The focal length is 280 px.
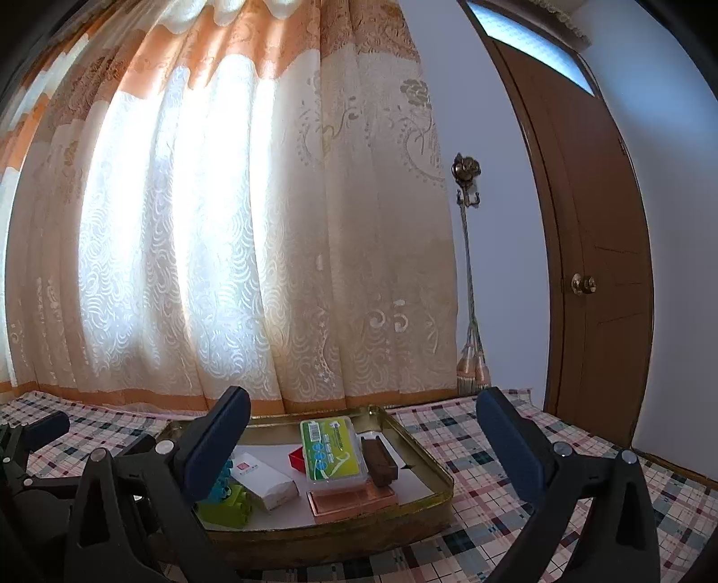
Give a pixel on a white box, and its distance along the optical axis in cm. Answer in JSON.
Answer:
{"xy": [265, 480], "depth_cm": 21.2}

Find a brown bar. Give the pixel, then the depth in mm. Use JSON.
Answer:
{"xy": [379, 462], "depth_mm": 234}

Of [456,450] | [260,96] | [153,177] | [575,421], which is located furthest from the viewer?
[575,421]

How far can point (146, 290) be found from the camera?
0.365m

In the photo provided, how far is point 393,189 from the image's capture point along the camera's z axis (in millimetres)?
411

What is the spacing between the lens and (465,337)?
0.525 metres

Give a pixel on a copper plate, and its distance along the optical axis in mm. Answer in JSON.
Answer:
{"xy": [355, 498], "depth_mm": 197}

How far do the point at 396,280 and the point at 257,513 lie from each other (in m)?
0.369

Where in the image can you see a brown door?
(597,251)

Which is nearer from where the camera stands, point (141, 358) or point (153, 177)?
point (153, 177)

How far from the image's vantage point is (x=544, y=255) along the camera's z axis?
0.576 m

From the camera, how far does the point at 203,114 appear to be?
351 mm

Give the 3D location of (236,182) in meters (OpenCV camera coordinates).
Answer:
(-0.202, -0.204, 0.377)

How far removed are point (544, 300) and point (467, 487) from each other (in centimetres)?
53.8

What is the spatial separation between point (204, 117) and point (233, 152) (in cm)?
11.4

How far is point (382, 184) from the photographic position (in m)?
0.407

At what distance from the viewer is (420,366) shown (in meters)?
0.463

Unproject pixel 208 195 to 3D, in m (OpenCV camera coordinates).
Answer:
(-0.247, -0.182, 0.366)

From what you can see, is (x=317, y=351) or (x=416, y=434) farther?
(x=317, y=351)

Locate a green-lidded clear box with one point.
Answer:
(332, 449)

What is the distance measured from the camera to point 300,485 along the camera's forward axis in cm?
23.9

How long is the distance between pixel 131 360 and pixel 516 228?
0.881 meters
